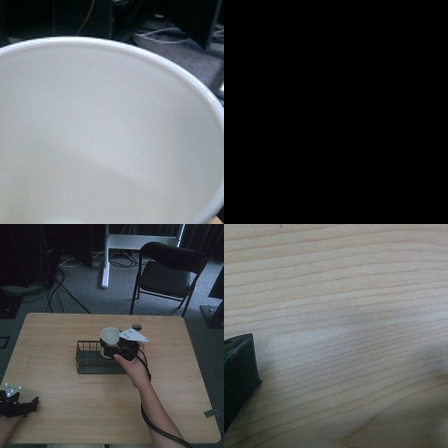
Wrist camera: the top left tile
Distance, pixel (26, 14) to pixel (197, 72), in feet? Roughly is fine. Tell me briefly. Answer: roughly 3 ft
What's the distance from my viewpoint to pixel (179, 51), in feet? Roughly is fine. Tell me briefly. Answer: About 6 ft from the camera.
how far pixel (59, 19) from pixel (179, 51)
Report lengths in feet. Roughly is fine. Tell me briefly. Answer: Looks like 2 ft.
